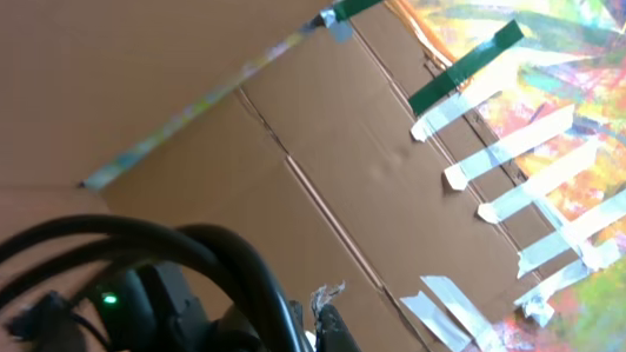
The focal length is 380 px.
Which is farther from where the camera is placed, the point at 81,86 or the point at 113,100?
the point at 113,100

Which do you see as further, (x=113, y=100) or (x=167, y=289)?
(x=113, y=100)

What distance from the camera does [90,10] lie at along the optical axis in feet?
1.581

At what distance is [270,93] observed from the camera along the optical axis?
928mm

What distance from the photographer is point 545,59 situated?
2.915 ft

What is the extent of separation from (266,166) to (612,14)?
880 millimetres

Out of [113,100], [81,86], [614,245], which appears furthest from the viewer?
[614,245]

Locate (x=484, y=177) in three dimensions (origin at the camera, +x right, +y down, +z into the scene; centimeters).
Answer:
(39.6, 0.3, 88.0)

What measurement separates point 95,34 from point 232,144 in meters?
0.436

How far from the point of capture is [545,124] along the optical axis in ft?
2.886

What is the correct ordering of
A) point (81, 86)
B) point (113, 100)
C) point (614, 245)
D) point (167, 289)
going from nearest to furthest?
point (167, 289), point (81, 86), point (113, 100), point (614, 245)

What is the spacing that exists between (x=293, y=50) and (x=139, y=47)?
0.415 meters

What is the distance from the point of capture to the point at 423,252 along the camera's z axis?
0.877m

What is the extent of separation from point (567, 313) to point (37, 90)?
1.105 m

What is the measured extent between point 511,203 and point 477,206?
0.078 m

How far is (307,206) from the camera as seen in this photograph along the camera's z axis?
0.902 m

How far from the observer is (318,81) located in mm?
920

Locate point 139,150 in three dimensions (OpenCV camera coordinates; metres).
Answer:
(-0.415, -0.062, 0.916)

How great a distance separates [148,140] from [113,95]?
25.2 centimetres

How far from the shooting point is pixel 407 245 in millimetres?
880

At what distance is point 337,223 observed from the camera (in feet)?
2.937

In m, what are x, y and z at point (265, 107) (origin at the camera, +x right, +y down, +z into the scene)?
(-0.114, -0.164, 0.926)

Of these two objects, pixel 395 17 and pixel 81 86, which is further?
pixel 395 17
